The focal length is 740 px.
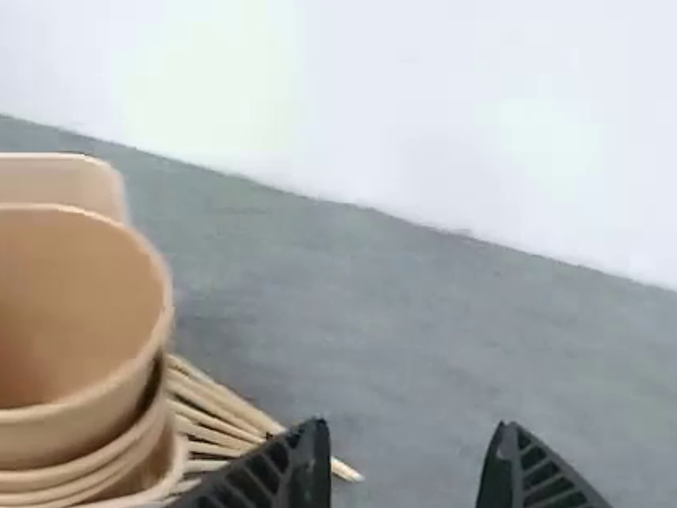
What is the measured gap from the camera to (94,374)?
268 millimetres

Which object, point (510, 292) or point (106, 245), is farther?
point (510, 292)

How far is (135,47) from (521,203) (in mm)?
313

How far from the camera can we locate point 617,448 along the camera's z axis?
1.488ft

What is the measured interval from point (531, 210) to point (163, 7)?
0.314 m

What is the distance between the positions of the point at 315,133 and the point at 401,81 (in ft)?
0.253

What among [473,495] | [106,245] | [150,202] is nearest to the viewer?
[106,245]

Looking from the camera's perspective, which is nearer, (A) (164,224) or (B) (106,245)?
(B) (106,245)

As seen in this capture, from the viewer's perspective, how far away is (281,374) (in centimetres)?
43.6

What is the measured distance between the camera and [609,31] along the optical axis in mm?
494

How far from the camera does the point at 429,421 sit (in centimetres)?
43.6

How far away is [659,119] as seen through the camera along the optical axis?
1.749ft

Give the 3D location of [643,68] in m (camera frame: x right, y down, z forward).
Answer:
(0.209, -0.126, 0.510)

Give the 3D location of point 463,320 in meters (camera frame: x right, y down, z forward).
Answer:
(0.086, 0.046, 0.502)

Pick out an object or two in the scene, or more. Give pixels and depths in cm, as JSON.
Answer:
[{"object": "stacked cups", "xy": [5, 325], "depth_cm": 24.1}]

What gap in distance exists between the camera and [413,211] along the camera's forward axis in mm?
609

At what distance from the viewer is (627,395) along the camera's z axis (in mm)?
488

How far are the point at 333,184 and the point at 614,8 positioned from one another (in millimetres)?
236
